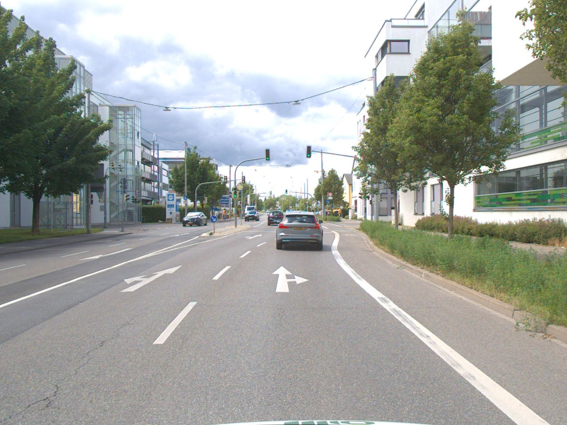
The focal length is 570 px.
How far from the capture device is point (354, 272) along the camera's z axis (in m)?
14.4

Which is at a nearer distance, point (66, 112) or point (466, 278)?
point (466, 278)

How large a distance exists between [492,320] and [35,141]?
95.8 ft

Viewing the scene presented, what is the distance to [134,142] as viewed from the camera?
2859 inches

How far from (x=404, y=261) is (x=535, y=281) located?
7.60 m

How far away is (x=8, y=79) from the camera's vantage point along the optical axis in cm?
2987

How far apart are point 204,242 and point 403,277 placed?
15.5m

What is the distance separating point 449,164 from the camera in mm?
18432

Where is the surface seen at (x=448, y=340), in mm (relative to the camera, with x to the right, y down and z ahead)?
(2008, 1488, 6929)

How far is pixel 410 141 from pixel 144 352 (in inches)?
486

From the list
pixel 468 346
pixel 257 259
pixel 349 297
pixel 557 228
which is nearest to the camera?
pixel 468 346

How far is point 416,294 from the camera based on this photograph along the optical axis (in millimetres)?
10754

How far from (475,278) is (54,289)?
838cm

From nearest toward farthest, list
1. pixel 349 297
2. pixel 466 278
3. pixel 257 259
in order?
pixel 349 297, pixel 466 278, pixel 257 259

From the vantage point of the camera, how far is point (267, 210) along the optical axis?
56.2 m

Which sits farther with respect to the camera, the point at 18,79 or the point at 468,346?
the point at 18,79

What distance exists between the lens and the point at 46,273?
15.0 metres

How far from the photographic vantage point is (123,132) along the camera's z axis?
7574 centimetres

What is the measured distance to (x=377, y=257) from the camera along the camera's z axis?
19.1 m

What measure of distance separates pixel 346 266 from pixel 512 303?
747 centimetres

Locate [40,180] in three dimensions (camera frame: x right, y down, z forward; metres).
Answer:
(-16.71, -2.09, 39.89)

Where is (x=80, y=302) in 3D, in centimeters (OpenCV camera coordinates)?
(-338, 143, 962)

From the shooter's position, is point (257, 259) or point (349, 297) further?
point (257, 259)
